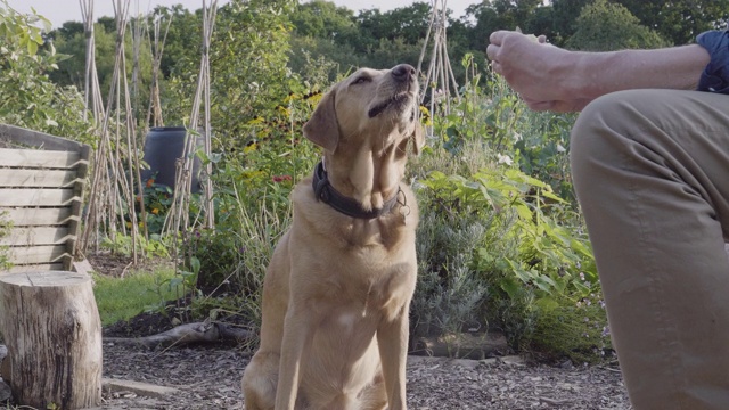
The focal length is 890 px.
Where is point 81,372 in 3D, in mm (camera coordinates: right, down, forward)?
(-1208, 717, 3812)

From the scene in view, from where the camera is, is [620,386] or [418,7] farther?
[418,7]

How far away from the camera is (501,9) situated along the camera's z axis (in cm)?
2834

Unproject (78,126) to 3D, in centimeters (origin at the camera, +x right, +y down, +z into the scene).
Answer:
(-253, -69, 788)

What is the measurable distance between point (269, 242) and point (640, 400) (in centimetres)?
383

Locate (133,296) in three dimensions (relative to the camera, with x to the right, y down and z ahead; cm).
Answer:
(-163, 65, 630)

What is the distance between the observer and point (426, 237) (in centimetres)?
474

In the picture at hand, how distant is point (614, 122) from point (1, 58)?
687cm

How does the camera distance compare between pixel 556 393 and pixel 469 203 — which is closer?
pixel 556 393

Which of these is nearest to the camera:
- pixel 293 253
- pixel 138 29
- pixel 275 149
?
pixel 293 253

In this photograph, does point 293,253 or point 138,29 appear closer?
point 293,253

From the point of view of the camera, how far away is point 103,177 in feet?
25.0

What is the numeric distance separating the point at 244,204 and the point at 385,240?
2.45 meters

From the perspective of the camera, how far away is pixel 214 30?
10.6 metres

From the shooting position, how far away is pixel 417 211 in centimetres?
338

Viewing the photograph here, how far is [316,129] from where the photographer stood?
329 centimetres

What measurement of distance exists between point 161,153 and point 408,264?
7723mm

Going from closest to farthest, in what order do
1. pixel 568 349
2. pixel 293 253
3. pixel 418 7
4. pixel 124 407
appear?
pixel 293 253 < pixel 124 407 < pixel 568 349 < pixel 418 7

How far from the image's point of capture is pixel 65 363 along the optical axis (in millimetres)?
3787

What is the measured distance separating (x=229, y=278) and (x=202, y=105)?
6.15m

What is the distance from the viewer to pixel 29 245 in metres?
6.52

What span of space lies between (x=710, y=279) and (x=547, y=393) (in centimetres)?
283

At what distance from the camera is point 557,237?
5027 mm
